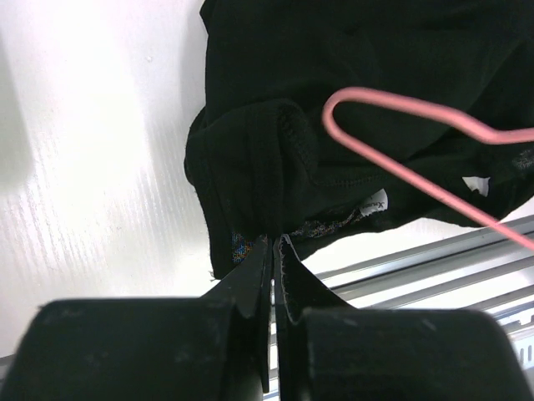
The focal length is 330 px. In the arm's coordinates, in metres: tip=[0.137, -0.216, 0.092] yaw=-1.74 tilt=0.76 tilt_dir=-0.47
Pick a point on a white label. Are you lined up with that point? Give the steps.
White label: pixel (375, 204)
Spot straight below the gripper: (242, 211)
Offset right in the picture ≈ 0.087 m
Offset up in the picture ≈ 0.005 m
Picture right, in the arm's axes = (cos(yaw), sin(yaw)) = (cos(-1.74), sin(-1.74)) = (-0.168, -0.986)
Picture up, in the arm's axes = (-sin(yaw), cos(yaw)) = (0.986, -0.168)
Move = offset right × picture right + offset up × picture up = 0.087 × (-0.168, -0.986) + 0.005 × (0.986, -0.168) = (-0.010, -0.087) m
Goal = tip + move = (0.137, -0.216) + (-0.010, -0.087) = (0.127, -0.303) m
Distance to move = √((-0.010)² + (-0.087)²) = 0.088 m
Lined up (within 0.02 m)? 0.088 ≥ 0.02, so no
